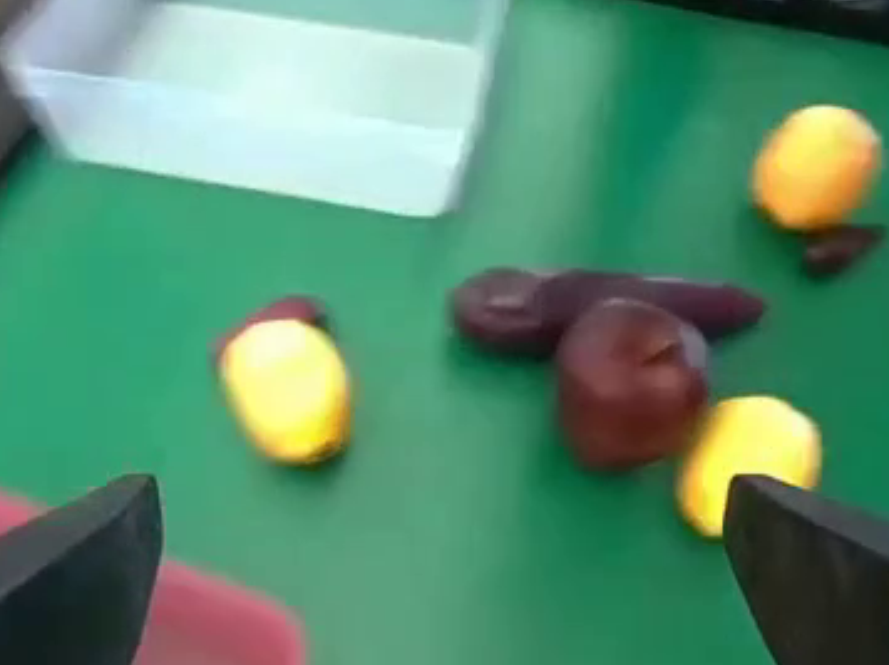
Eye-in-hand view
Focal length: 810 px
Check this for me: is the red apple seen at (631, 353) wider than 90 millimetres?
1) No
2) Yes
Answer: 1
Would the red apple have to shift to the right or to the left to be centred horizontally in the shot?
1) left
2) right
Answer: 1
